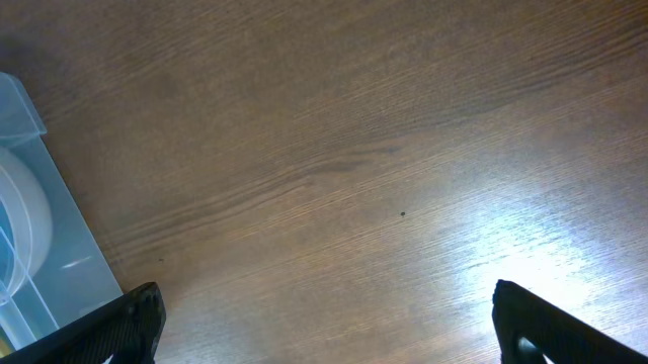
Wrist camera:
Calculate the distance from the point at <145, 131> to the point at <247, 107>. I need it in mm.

Between the point at <145, 131> and the point at <247, 107>, the distance is 117 mm.

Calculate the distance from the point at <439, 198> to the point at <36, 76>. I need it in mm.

Between the point at <439, 198> and the point at <36, 76>, the distance is 453 mm.

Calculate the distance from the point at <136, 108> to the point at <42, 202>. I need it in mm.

Between the point at <136, 108> and the point at <42, 202>, the distance is 142 mm.

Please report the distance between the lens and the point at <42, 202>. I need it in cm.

Looking through the camera, the point at <42, 202> is about 34.9 cm away.

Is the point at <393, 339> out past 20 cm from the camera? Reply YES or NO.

YES

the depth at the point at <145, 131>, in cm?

Measured from the camera, the point at <145, 131> is 35.5 cm away.

